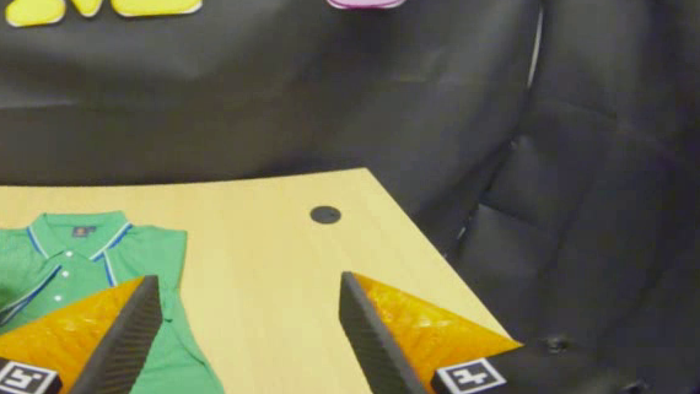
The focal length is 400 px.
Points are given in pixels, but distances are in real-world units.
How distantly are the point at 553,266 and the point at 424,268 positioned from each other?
0.512m

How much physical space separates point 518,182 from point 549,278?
29.1 centimetres

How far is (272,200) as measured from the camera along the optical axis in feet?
2.225

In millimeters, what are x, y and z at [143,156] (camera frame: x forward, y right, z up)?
(630, -365, 72)

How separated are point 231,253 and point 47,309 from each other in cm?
27.5

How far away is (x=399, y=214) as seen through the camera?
0.684 m

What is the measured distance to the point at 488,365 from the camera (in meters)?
0.087

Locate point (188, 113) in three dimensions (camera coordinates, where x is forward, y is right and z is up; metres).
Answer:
(0.609, -0.270, 0.156)

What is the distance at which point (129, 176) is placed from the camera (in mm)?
644

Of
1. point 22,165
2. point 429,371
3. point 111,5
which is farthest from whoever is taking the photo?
point 22,165

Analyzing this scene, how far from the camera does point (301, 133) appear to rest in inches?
27.97

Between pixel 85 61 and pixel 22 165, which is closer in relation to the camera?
pixel 85 61

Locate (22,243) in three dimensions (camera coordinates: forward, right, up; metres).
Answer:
(0.439, -0.469, -0.113)

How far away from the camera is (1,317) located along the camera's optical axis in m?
0.324

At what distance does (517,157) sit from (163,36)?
810 mm

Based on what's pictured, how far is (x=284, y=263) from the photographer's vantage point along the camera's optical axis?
548 millimetres

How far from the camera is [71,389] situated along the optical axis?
66 mm

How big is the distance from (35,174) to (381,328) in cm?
74.9

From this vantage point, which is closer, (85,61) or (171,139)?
(85,61)

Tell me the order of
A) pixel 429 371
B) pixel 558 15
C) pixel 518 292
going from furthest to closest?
pixel 518 292 > pixel 558 15 > pixel 429 371

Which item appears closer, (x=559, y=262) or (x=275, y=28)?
(x=275, y=28)

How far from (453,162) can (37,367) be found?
86.9 centimetres

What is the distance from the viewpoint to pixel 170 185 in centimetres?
66.7
